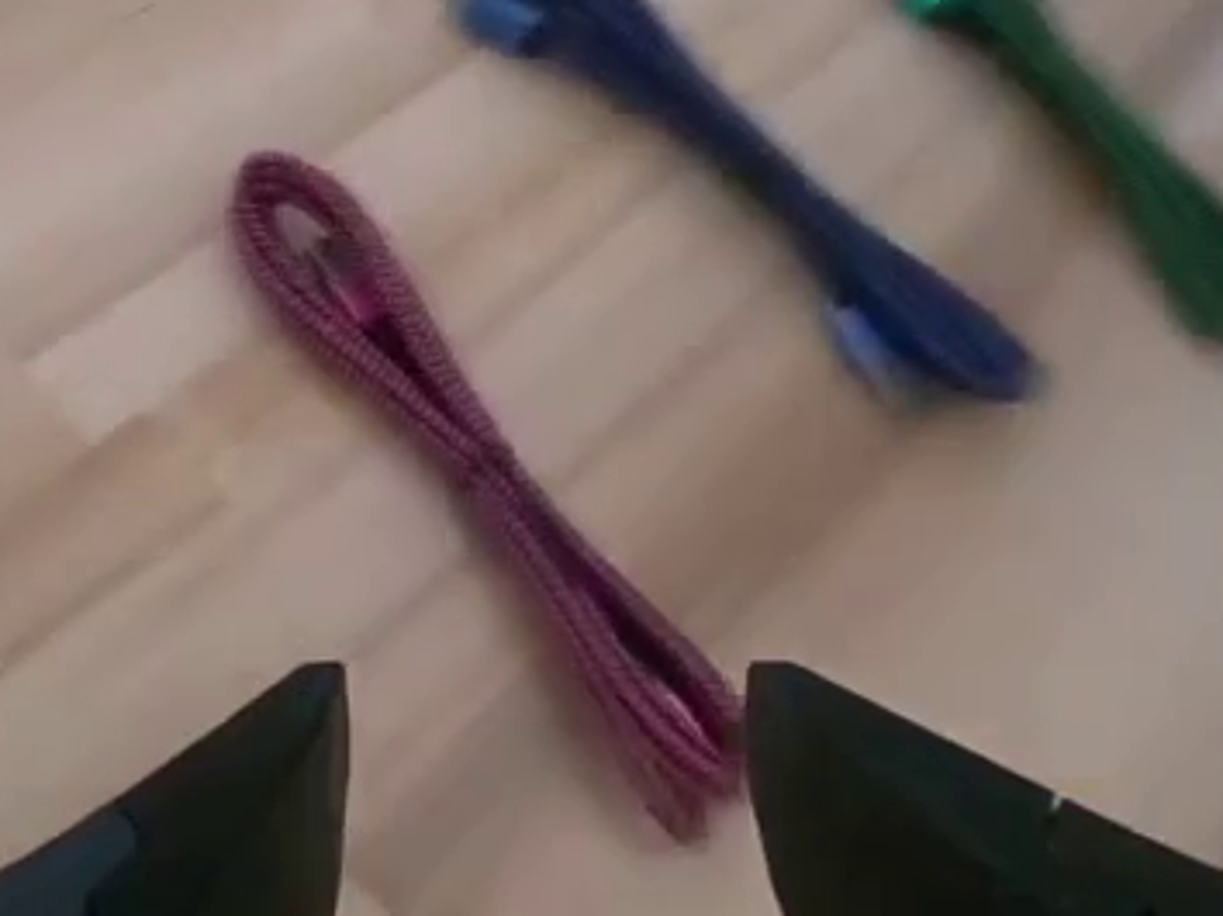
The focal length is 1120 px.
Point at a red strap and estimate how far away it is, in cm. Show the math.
Location: (312, 243)
Endpoints: (250, 164), (726, 796)
Size in pixels = sqrt((726 - 250)**2 + (796 - 164)**2) = 791 px
Real size ~ 16.7 cm
Distance = focal length * real size / size in pixels = 1120 * 16.7 / 791 = 23.6 cm
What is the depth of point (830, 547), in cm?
25.6
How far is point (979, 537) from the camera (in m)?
0.266
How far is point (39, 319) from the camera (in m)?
0.230
